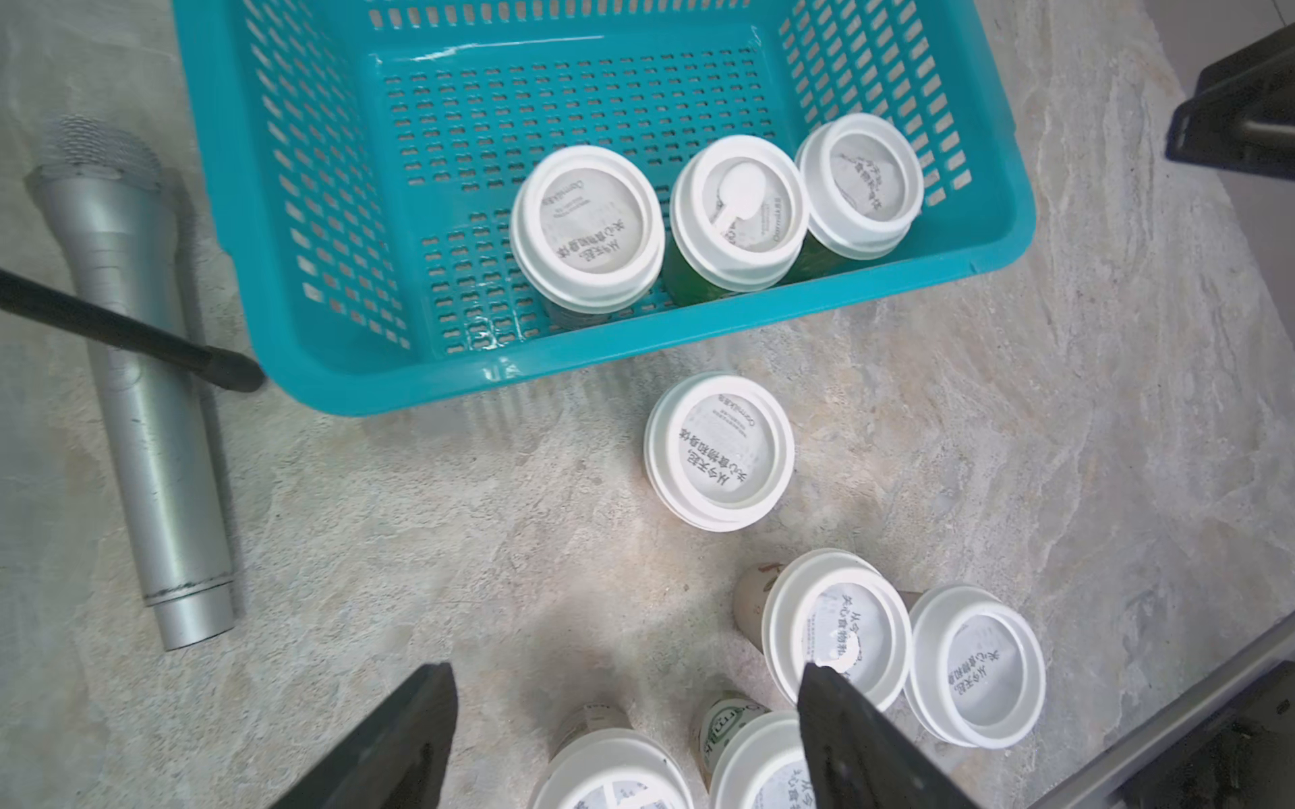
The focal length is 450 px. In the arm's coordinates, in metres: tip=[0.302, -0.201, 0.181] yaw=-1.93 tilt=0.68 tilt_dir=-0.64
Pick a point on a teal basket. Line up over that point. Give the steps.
Teal basket: pixel (380, 116)
Going straight down, the gripper lands at: (567, 570)
Offset right in the picture: about -0.115 m
Offset up in the picture: about 0.247 m
Picture right, in the arm's axes = (cos(yaw), sin(yaw)) = (cos(-1.93), sin(-1.93)) = (-0.352, -0.936)
Picture up, in the arm's axes = (-sin(yaw), cos(yaw)) = (0.936, -0.352)
Move = offset right * picture right + offset up * picture up = -0.115 * (-0.352, -0.936) + 0.247 * (0.936, -0.352) = (0.272, 0.021) m
Target = tip + move = (0.302, -0.201) + (0.272, 0.021) = (0.574, -0.180) m
Length of the move = sqrt(0.272^2 + 0.021^2) = 0.273 m
Lined up already (within 0.02 m)? 0.273 >= 0.02, so no
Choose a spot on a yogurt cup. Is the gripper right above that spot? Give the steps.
Yogurt cup: pixel (717, 436)
Going straight down, the gripper lands at: (567, 570)
Offset right in the picture: about 0.065 m
Offset up in the picture: about 0.064 m
Picture right, in the arm's axes = (cos(yaw), sin(yaw)) = (cos(-1.93), sin(-1.93)) = (-0.352, -0.936)
Picture up, in the arm's axes = (-sin(yaw), cos(yaw)) = (0.936, -0.352)
Move = offset right * picture right + offset up * picture up = 0.065 * (-0.352, -0.936) + 0.064 * (0.936, -0.352) = (0.037, -0.083) m
Target = tip + move = (0.302, -0.201) + (0.037, -0.083) = (0.339, -0.284) m
Length of the move = sqrt(0.037^2 + (-0.083)^2) = 0.091 m
Lined up (within 0.02 m)? 0.091 >= 0.02, so no
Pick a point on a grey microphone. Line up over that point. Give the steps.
Grey microphone: pixel (96, 189)
Going straight down, the gripper lands at: (567, 570)
Offset right in the picture: about -0.213 m
Offset up in the picture: about 0.165 m
Picture right, in the arm's axes = (cos(yaw), sin(yaw)) = (cos(-1.93), sin(-1.93)) = (-0.352, -0.936)
Picture up, in the arm's axes = (-sin(yaw), cos(yaw)) = (0.936, -0.352)
Move = offset right * picture right + offset up * picture up = -0.213 * (-0.352, -0.936) + 0.165 * (0.936, -0.352) = (0.229, 0.141) m
Target = tip + move = (0.302, -0.201) + (0.229, 0.141) = (0.531, -0.060) m
Length of the move = sqrt(0.229^2 + 0.141^2) = 0.269 m
Lined up already (within 0.02 m)? 0.269 >= 0.02, so no
